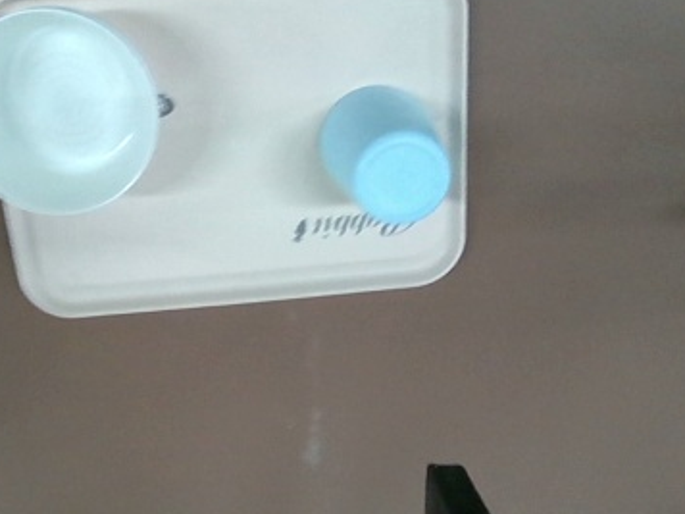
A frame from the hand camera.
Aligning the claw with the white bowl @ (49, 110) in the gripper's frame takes 11.8 centimeters to the left and 9.0 centimeters up.
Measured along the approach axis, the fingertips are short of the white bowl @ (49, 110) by 30.6 centimeters.
